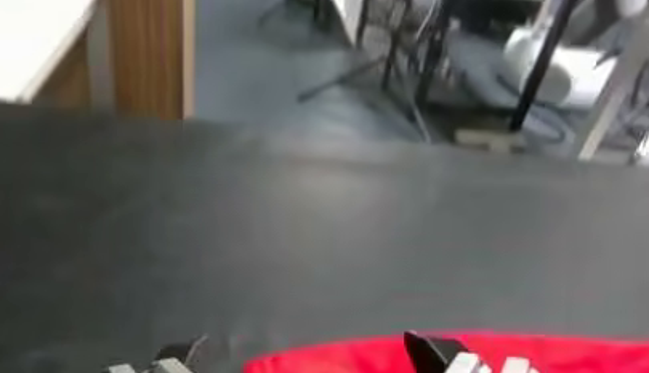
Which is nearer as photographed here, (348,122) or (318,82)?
(348,122)

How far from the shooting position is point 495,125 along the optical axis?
2475 millimetres

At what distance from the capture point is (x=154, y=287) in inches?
11.10

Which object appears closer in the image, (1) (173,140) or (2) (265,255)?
(2) (265,255)

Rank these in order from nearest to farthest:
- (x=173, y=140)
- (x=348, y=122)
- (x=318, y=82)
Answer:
(x=173, y=140) < (x=348, y=122) < (x=318, y=82)

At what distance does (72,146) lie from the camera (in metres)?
0.374

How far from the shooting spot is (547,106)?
270.4cm

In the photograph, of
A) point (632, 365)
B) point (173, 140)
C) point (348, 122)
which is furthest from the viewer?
point (348, 122)

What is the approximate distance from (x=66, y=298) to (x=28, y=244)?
50 millimetres

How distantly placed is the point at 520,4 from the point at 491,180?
3601 mm

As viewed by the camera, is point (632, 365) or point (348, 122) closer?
point (632, 365)

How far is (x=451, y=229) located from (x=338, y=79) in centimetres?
228.4

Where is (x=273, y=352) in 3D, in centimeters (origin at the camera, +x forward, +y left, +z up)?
(26.2, 2.6, -8.5)

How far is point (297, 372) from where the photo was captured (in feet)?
0.804

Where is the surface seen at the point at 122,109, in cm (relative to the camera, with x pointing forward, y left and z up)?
(100.4, 39.1, 14.8)

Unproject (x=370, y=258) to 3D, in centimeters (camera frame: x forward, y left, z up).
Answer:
(33.6, -2.9, -4.6)

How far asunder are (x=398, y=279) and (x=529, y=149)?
2145mm

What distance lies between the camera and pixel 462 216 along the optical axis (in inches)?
15.42

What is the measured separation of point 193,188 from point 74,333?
13.7cm

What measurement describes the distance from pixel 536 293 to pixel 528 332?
1.47 inches

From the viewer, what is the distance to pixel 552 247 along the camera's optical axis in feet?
1.249

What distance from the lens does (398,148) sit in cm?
45.8

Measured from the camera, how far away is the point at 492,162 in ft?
1.531
